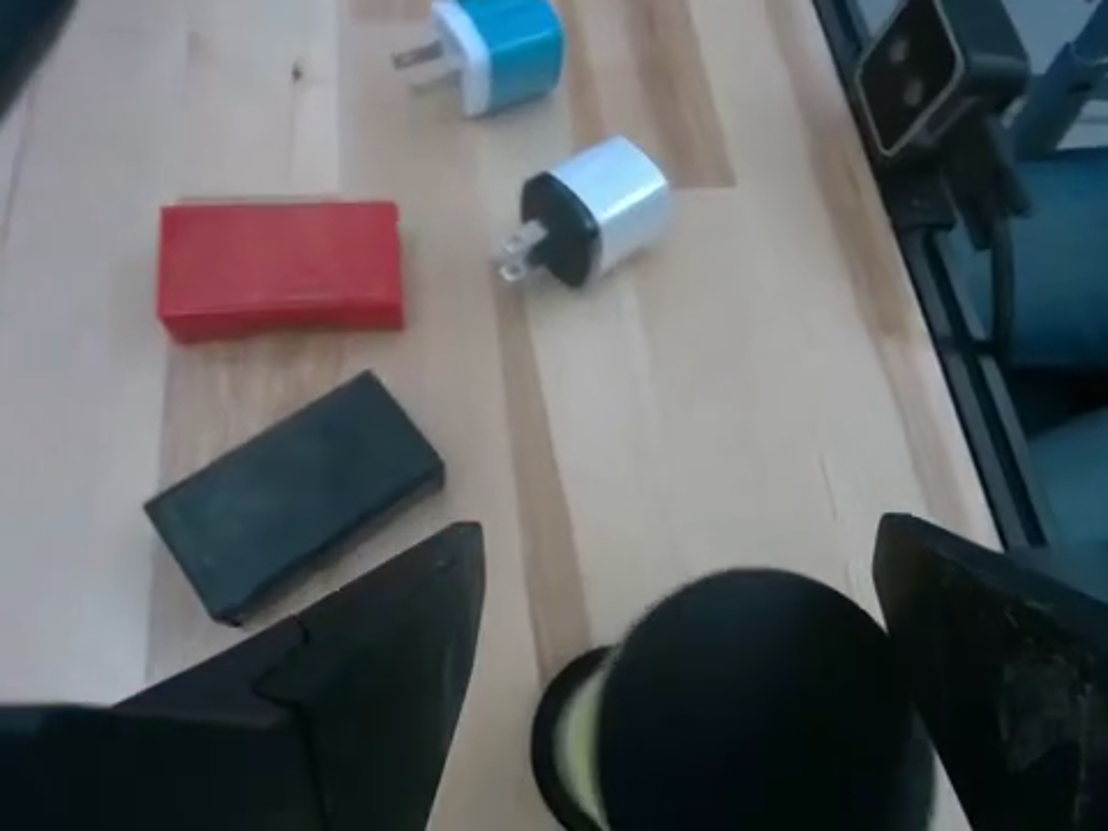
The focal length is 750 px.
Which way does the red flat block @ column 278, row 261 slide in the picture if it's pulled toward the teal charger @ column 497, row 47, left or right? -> right
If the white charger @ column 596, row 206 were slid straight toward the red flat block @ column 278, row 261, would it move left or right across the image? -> left
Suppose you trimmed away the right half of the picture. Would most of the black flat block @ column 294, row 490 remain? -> yes
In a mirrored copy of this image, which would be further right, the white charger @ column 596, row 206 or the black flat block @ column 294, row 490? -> the black flat block
